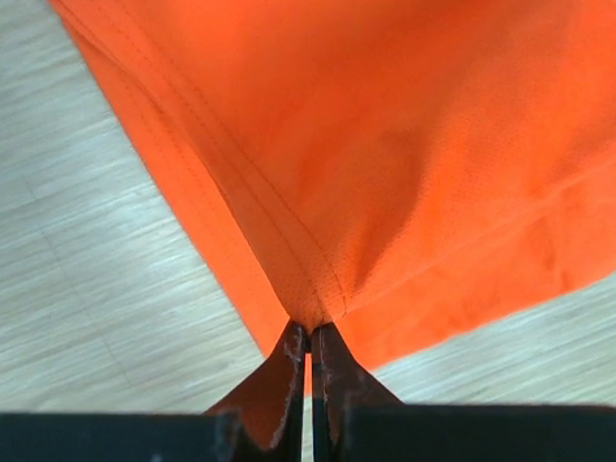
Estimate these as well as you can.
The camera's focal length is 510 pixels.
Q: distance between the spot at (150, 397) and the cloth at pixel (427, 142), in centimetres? Roughly 20.9 centimetres.
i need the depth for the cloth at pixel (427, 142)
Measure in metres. Roughly 0.188 metres.
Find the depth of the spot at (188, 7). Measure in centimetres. Roughly 19.2 centimetres.
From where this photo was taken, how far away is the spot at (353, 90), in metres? Roughly 0.212 metres.
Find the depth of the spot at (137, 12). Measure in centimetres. Roughly 19.1 centimetres.
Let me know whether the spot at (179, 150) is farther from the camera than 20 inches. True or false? False.
